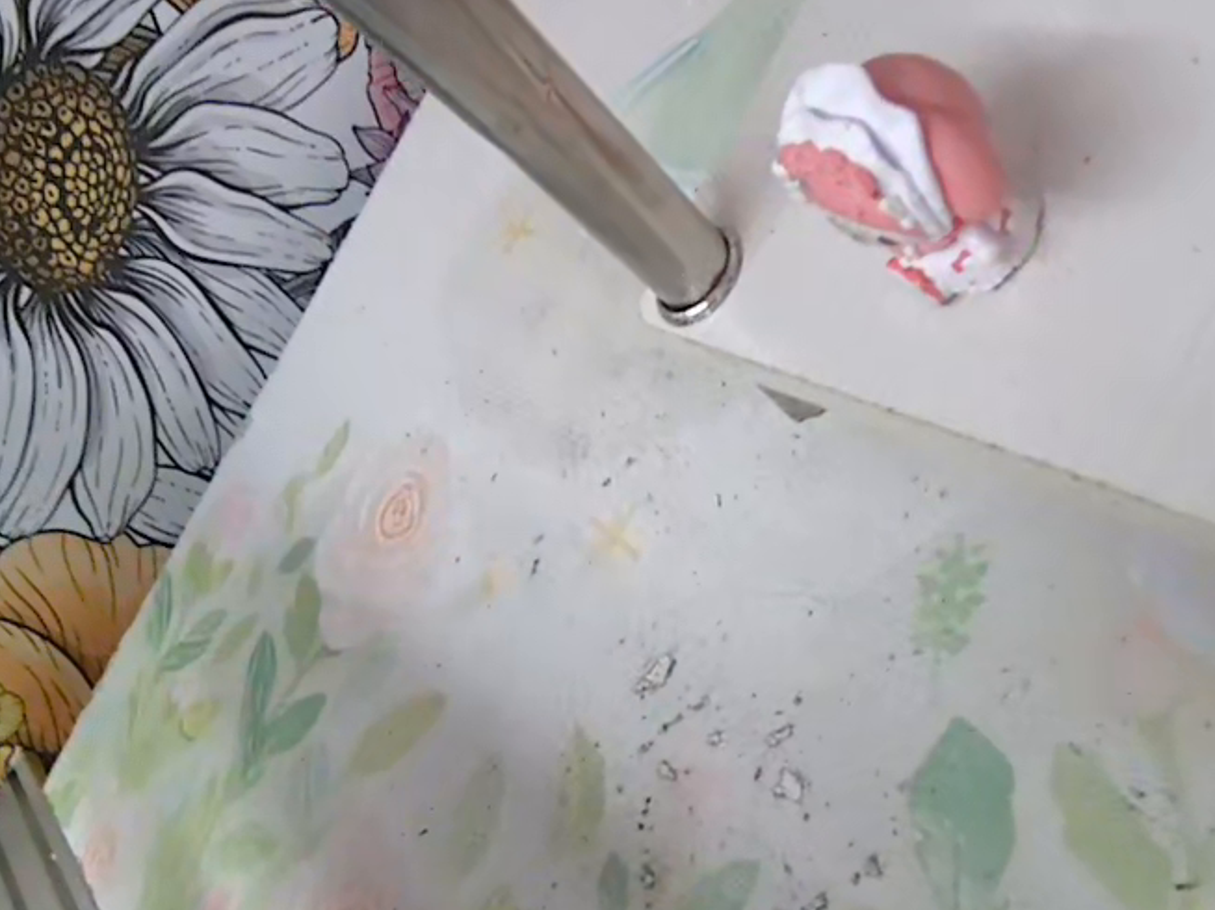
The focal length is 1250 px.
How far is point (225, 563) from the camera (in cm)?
65.0
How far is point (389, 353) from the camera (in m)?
0.611
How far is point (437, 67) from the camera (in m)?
0.303
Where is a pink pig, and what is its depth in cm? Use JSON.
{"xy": [888, 142], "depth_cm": 26.5}
